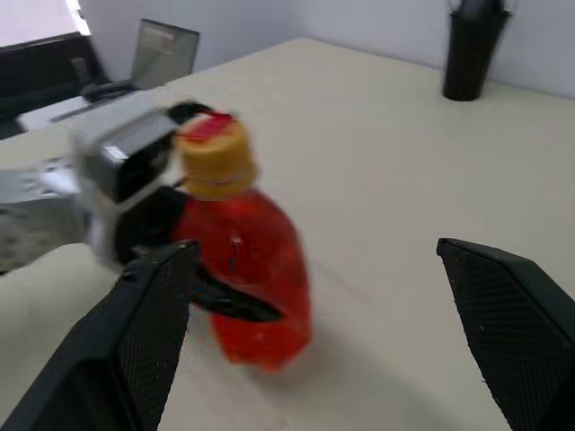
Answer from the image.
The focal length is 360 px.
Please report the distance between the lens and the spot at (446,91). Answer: 22.1 in
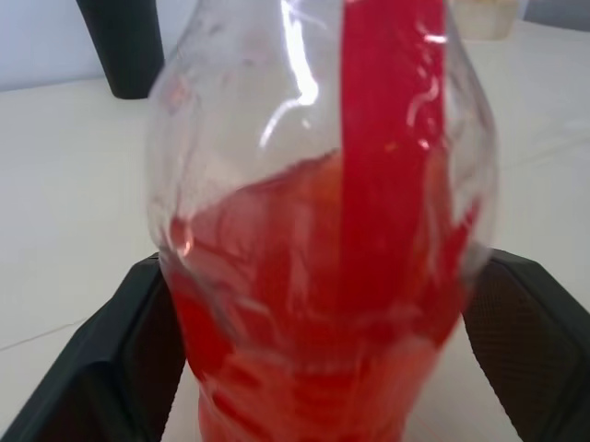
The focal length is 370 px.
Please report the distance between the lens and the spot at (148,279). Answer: 2.8 in
